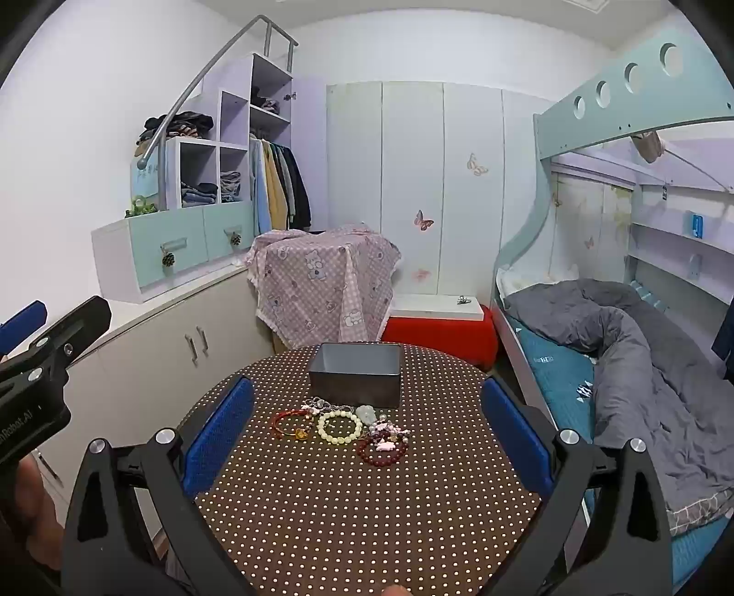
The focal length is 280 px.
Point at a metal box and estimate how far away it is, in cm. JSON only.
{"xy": [345, 373], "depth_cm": 41.2}
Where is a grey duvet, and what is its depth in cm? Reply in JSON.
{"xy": [605, 325], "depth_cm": 83.5}
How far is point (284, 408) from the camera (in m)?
0.428
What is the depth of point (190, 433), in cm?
6.7
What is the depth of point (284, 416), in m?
0.409
